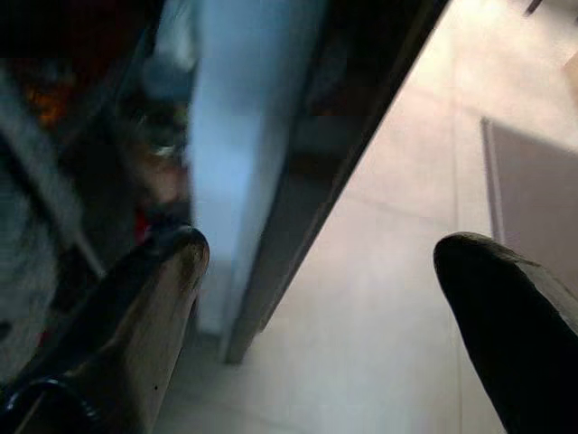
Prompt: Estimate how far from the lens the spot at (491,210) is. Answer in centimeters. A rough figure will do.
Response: 108 centimeters.

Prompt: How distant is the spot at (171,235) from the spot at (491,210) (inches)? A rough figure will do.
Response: 46 inches.

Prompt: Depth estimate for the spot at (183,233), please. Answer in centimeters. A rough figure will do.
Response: 9 centimeters.

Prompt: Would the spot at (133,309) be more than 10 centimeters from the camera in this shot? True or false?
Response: False.

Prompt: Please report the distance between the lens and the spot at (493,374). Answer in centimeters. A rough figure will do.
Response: 8 centimeters.

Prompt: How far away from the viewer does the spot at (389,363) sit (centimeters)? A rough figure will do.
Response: 78 centimeters.

